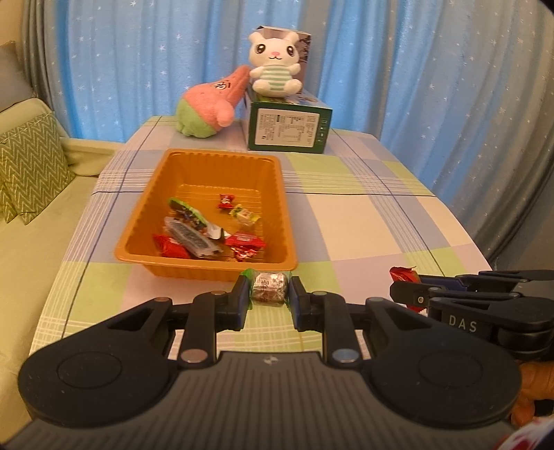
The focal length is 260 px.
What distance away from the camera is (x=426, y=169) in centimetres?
99.0

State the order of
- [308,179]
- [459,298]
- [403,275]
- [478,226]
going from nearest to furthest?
1. [459,298]
2. [403,275]
3. [308,179]
4. [478,226]

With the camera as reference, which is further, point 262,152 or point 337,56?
point 337,56

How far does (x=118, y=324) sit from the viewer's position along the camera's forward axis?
72mm

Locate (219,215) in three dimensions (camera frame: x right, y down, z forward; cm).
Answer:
(-8.7, -0.6, 43.5)

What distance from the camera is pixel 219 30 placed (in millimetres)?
764

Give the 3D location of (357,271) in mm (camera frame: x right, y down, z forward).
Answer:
(134, 81, 381)

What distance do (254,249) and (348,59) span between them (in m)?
0.853

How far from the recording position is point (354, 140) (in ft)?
2.647

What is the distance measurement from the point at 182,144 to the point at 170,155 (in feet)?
0.625

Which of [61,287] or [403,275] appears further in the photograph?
[61,287]

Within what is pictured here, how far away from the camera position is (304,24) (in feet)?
2.197

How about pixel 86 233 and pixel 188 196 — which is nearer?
pixel 86 233

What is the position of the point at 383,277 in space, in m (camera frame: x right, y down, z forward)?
(0.179, 0.093, 0.376)

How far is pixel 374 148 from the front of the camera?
78.1 centimetres

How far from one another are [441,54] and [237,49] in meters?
0.770

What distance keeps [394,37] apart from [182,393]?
3.203 feet

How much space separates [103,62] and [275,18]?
0.790m

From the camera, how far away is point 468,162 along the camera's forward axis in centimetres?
93.1

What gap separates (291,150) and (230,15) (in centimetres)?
60.0

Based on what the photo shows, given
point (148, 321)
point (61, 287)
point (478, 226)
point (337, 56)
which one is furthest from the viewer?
point (478, 226)

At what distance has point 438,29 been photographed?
609 millimetres

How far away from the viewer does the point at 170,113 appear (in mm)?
959
